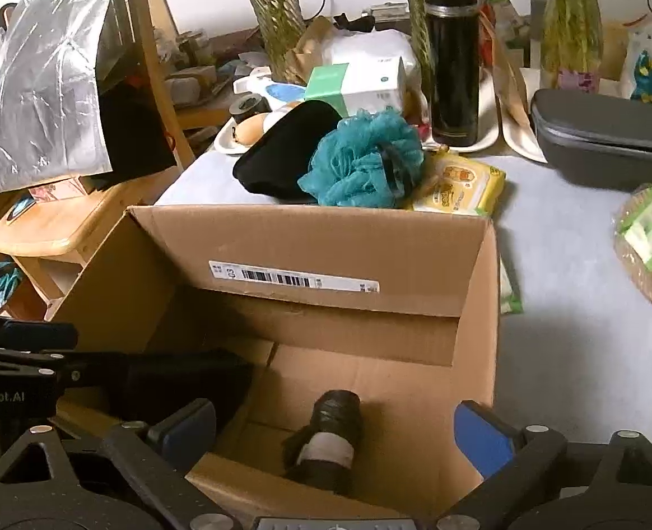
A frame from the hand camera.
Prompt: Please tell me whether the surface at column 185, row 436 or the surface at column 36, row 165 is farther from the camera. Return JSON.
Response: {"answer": "surface at column 36, row 165"}

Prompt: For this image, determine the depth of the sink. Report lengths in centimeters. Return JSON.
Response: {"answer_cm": null}

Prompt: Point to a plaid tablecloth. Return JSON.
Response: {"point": null}

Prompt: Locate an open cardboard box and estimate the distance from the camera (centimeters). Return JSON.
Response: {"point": [309, 246], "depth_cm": 26.5}

